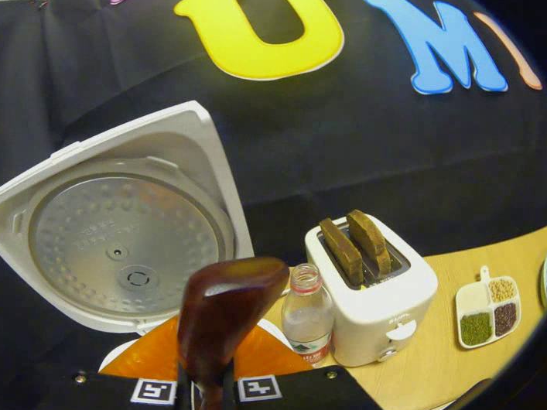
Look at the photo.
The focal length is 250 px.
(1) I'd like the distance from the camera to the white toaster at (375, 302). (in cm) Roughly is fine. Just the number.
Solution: 22
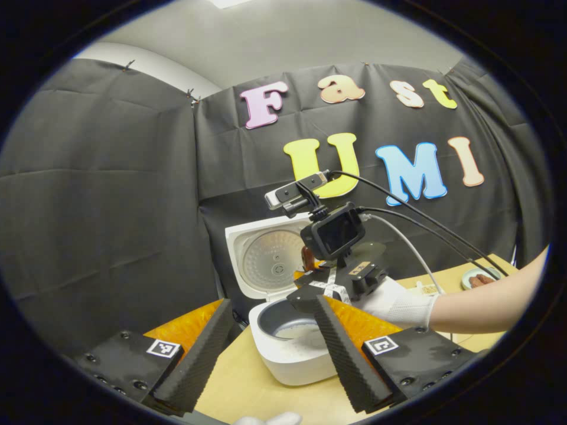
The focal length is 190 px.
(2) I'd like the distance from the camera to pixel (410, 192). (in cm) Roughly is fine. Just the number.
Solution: 78
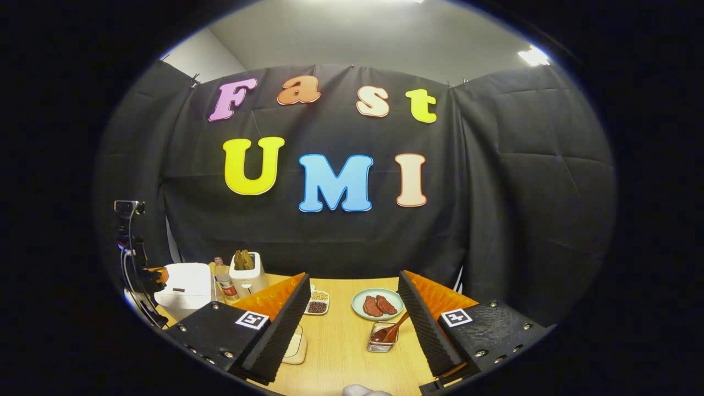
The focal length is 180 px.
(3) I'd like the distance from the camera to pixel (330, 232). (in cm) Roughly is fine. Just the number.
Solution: 83
